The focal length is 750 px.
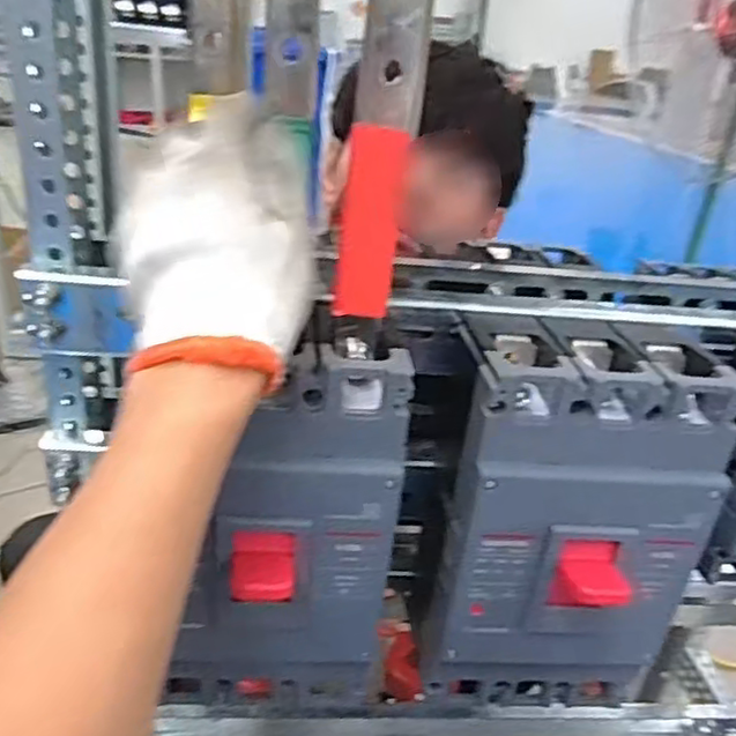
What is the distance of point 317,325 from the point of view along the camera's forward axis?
17.27 inches

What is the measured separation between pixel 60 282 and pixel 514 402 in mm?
284

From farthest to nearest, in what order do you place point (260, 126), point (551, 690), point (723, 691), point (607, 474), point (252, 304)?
point (723, 691) > point (551, 690) > point (607, 474) > point (260, 126) > point (252, 304)

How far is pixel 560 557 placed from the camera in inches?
17.20

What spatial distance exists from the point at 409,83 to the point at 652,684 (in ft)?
3.18

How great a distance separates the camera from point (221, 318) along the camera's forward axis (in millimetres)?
336

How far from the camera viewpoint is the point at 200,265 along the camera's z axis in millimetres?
337

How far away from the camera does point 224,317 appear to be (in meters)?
0.34

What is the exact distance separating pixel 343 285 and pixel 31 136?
0.668 feet

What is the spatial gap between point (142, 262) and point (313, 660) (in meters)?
0.28

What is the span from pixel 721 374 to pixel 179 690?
0.39 meters

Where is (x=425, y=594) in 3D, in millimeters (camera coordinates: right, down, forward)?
(44, 174, 557)

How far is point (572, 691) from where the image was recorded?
1.653ft

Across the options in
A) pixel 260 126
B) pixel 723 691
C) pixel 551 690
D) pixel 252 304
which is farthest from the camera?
pixel 723 691

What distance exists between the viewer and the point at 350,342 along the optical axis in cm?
44.6

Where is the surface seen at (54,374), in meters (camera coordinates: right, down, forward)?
(-0.212, 0.005, 0.502)

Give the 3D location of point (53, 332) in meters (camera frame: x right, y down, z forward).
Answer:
(-0.195, -0.021, 0.462)

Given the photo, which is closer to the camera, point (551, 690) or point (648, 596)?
point (648, 596)

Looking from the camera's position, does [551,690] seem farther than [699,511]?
Yes

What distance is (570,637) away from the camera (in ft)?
1.55

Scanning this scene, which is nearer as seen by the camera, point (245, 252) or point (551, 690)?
point (245, 252)

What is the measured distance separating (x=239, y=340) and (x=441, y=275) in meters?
0.29

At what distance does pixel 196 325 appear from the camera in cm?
34.2
